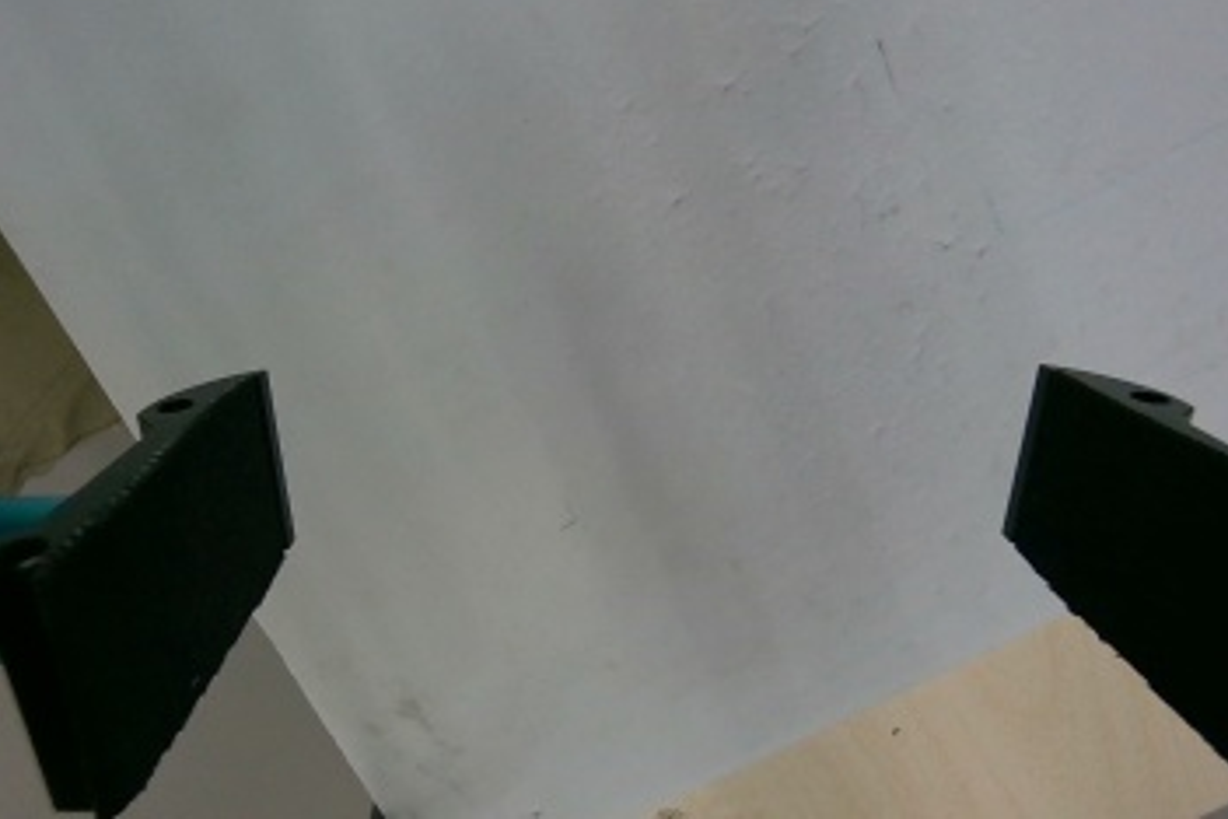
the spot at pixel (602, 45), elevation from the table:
0.0 inches
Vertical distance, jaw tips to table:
4.1 inches
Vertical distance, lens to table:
8.4 inches
